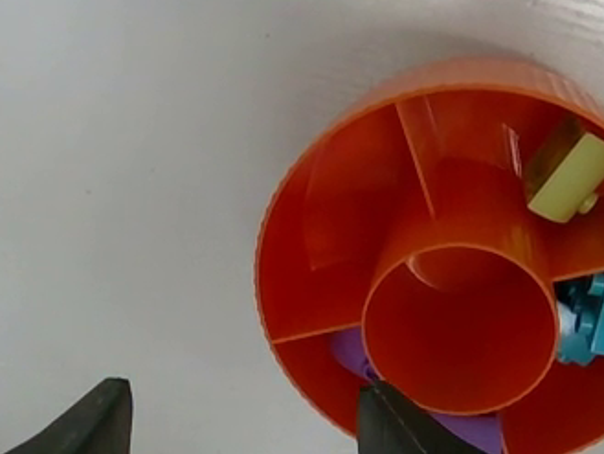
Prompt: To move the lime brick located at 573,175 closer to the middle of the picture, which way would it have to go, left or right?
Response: left

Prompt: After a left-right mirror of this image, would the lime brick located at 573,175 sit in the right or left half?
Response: left

